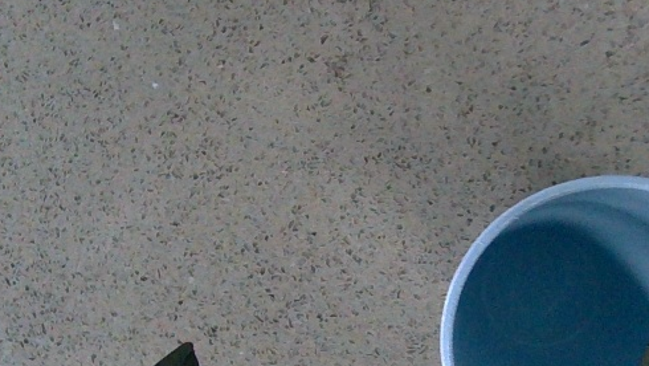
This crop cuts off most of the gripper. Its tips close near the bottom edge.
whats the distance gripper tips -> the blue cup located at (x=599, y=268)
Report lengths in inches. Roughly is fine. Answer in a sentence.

The blue cup lies roughly 6 inches from the fingertips.

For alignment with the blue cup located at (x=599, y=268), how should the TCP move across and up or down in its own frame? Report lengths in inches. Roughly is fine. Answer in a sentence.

The in-plane displacement from the gripper axis to the blue cup located at (x=599, y=268) amounts to 4 inches right and 2 inches down.

